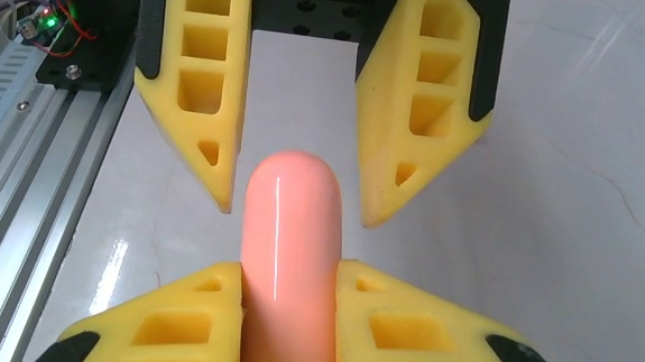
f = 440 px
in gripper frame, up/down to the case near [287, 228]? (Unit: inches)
up by 0.7
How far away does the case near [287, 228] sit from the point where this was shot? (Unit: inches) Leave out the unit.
3.4
